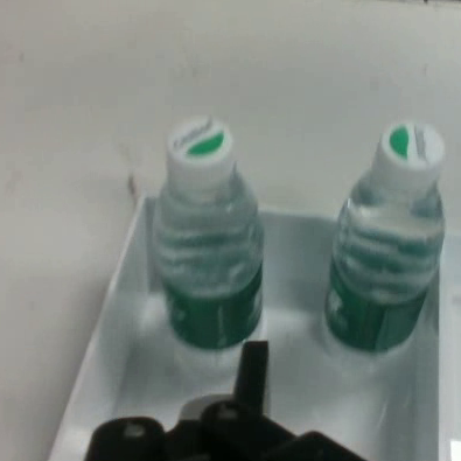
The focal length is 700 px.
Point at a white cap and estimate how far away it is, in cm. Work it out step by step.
Position in the image: (410, 154)
Edges: (400, 188), (418, 124)
Apparent size = sqrt((418 - 400)**2 + (188 - 124)**2) = 66 px
True size ~ 3.2 cm
Distance = focal length * true size / apparent size = 700 * 3.2 / 66 = 33.9 cm
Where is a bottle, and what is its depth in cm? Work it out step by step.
Position in the image: (391, 218)
Edges: (337, 229), (442, 245)
Apparent size = sqrt((442 - 337)**2 + (245 - 229)**2) = 106 px
True size ~ 5.6 cm
Distance = focal length * true size / apparent size = 700 * 5.6 / 106 = 37.0 cm
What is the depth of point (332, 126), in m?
0.59
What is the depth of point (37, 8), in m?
0.67
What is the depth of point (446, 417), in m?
0.37
